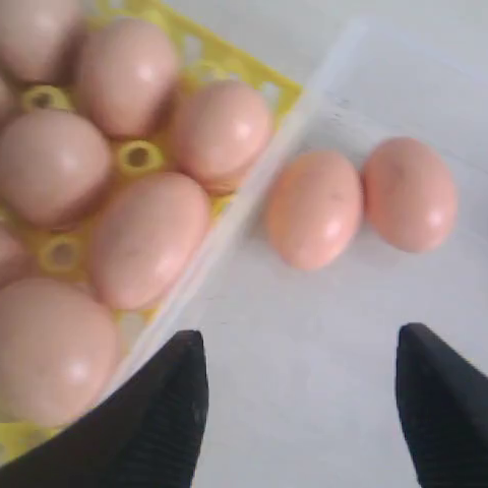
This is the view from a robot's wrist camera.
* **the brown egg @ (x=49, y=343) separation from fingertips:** 4 in
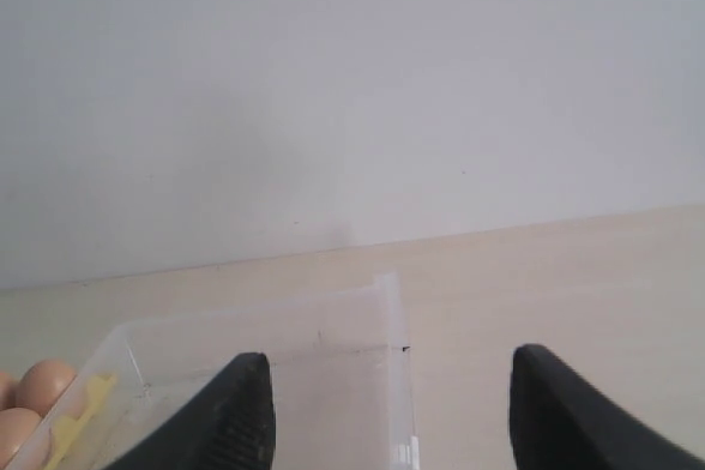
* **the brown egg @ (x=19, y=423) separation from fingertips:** 14 in
